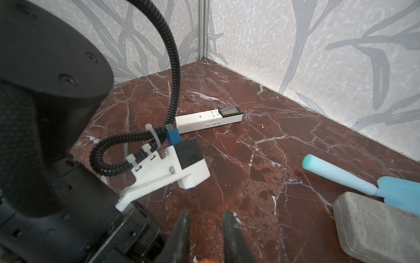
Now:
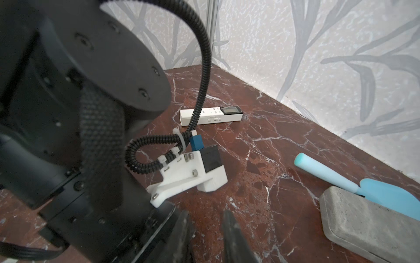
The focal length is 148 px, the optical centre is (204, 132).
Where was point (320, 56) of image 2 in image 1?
[324, 42]
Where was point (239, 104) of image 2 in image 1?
[239, 102]
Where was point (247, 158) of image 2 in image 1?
[250, 163]
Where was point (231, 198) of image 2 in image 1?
[235, 213]
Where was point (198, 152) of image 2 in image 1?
moved
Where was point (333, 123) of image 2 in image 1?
[342, 113]
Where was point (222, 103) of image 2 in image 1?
[221, 103]
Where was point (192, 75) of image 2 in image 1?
[187, 75]
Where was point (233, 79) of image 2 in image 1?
[231, 74]
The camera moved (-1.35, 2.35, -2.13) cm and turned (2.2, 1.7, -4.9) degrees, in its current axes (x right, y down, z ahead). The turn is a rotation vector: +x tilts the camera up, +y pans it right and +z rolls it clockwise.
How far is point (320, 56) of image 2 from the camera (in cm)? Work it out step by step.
Same point in image 1: (324, 42)
Lens distortion: small, but non-square pixels can throw off triangulation
Depth by eye ~ 39.4 cm
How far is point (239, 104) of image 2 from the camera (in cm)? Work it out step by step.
Same point in image 1: (239, 102)
Lens distortion: small
Corrected for the turn = (239, 102) rotated by (-2.2, -1.7, 4.9) degrees = (236, 111)
Disparity in y = 111 - 104 = 7 px, too small to triangulate
Depth by eye ~ 43.6 cm
